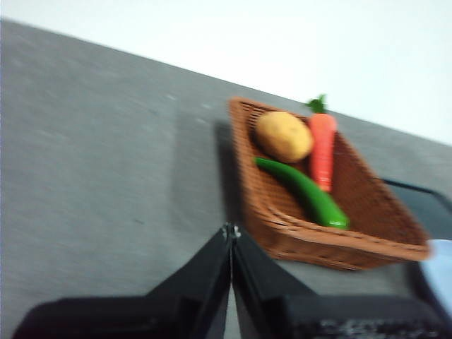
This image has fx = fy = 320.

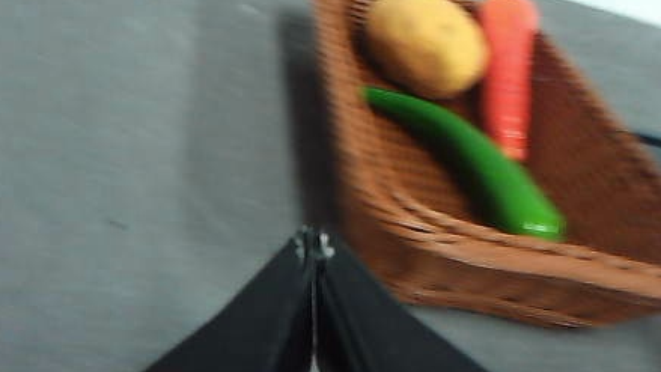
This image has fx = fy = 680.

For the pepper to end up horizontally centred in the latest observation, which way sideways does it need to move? Left.
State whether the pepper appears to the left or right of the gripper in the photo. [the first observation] Right.
